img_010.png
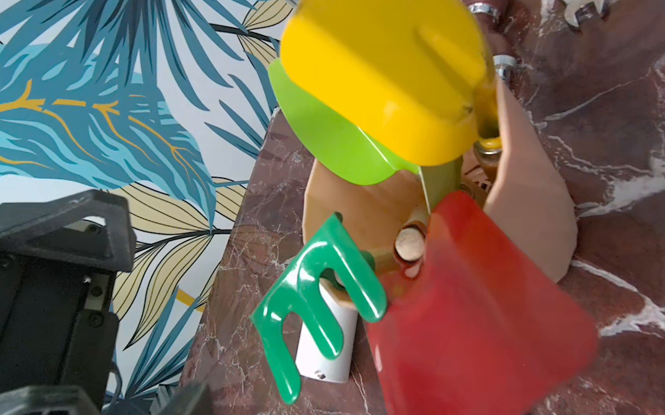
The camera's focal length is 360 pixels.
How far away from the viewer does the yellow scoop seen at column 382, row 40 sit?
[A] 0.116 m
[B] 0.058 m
[A] 0.116 m
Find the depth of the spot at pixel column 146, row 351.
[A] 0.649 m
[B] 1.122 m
[A] 0.649 m
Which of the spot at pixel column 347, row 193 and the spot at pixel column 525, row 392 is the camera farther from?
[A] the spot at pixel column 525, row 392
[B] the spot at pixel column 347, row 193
[B] the spot at pixel column 347, row 193
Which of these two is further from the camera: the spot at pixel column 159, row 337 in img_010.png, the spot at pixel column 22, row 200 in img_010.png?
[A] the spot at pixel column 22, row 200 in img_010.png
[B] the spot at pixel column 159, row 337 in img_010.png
[B] the spot at pixel column 159, row 337 in img_010.png
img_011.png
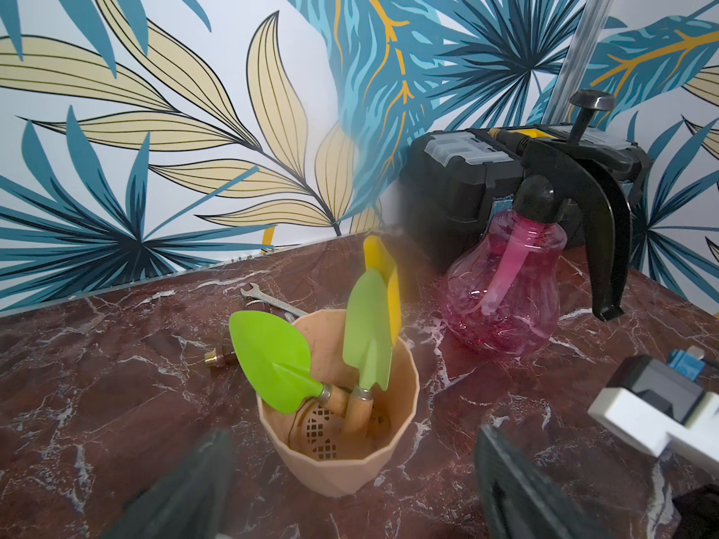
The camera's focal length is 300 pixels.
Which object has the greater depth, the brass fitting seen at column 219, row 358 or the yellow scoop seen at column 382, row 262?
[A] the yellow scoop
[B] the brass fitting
[B] the brass fitting
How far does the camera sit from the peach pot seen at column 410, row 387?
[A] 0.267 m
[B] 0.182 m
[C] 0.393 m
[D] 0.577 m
[A] 0.267 m
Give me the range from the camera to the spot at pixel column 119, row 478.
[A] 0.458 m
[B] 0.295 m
[B] 0.295 m
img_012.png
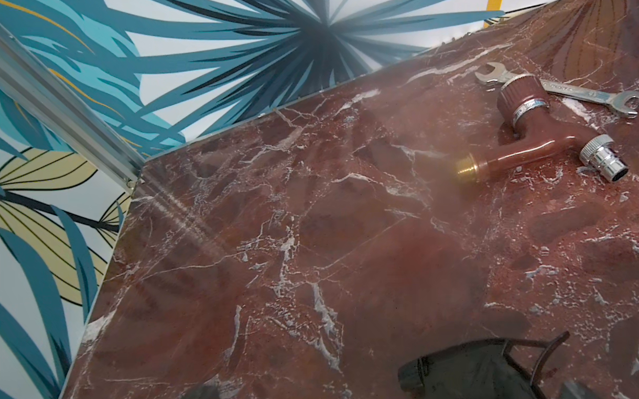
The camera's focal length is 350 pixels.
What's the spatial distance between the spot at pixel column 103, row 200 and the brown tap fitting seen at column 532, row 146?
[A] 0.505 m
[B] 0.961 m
[A] 0.505 m
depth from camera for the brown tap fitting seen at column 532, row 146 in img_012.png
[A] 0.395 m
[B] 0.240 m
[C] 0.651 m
[B] 0.240 m
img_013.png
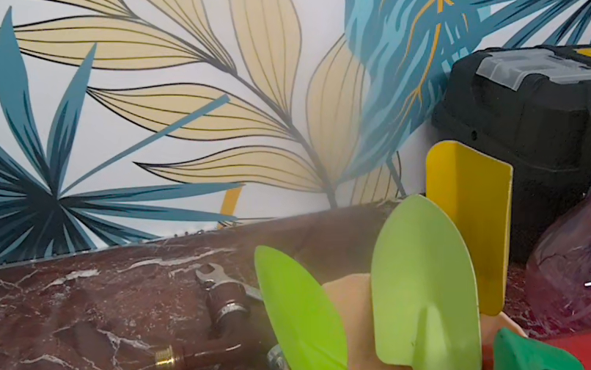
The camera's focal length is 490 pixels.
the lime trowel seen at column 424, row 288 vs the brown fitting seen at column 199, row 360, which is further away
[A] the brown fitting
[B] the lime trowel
[A] the brown fitting
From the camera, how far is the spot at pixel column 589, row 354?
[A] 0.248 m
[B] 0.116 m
[A] 0.248 m
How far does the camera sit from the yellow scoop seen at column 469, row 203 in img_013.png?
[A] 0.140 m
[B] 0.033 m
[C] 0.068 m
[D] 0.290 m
[D] 0.290 m
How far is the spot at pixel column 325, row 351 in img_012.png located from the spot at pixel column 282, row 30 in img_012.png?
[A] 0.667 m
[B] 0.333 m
[B] 0.333 m
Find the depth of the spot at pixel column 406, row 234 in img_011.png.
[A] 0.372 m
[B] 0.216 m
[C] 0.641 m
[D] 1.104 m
[C] 0.641 m
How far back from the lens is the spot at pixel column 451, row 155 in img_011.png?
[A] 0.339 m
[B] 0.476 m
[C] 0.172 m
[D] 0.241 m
[B] 0.476 m
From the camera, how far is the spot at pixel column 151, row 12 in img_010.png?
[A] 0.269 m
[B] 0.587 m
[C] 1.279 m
[B] 0.587 m
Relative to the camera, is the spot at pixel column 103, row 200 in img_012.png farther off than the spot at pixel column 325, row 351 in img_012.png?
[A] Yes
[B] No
[A] Yes
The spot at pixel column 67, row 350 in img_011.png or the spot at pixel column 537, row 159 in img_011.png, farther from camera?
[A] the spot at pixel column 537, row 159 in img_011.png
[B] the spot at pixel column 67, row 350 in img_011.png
[B] the spot at pixel column 67, row 350 in img_011.png
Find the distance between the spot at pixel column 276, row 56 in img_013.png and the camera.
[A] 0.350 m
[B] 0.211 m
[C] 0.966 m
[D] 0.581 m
[D] 0.581 m
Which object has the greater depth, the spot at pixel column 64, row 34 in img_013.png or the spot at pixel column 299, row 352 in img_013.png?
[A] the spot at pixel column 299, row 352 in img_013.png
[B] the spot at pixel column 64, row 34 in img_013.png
[B] the spot at pixel column 64, row 34 in img_013.png
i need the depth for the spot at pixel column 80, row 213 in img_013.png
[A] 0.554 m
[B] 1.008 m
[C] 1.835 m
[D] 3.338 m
[A] 0.554 m
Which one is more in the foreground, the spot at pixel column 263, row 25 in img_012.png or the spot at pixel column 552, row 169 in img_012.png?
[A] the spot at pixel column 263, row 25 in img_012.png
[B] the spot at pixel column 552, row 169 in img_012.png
[B] the spot at pixel column 552, row 169 in img_012.png
